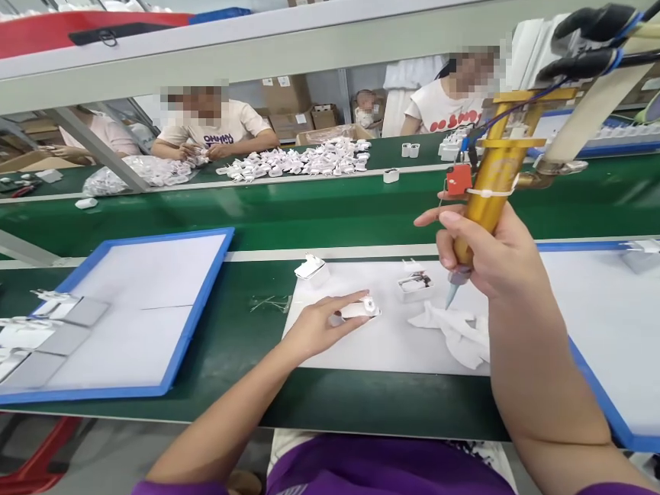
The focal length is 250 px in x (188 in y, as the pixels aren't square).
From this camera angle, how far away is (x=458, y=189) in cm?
18.8

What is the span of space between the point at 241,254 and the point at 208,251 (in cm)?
7.6

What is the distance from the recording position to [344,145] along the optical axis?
37.49 inches

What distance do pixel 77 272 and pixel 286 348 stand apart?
62.6 centimetres

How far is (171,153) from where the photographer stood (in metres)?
1.042

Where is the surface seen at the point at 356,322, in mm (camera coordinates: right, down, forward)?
(36, 134, 335)

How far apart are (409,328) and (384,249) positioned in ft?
0.733

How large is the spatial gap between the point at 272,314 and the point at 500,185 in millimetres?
425

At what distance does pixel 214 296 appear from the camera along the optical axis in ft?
1.704

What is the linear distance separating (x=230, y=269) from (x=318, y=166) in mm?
559

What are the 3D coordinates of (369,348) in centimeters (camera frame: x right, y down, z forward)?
(5.8, 19.7, 36.7)

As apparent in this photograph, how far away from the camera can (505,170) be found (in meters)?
0.165

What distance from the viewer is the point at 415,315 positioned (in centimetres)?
39.9

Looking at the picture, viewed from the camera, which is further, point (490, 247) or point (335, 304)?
point (335, 304)

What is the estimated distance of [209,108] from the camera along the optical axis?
95.5cm

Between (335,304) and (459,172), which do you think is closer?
(459,172)

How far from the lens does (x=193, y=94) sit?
901mm

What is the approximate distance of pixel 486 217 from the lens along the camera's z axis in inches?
7.50

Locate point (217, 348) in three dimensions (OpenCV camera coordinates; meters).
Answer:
(-0.188, 0.227, 0.430)

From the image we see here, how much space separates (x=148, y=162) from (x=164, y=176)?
0.590 ft
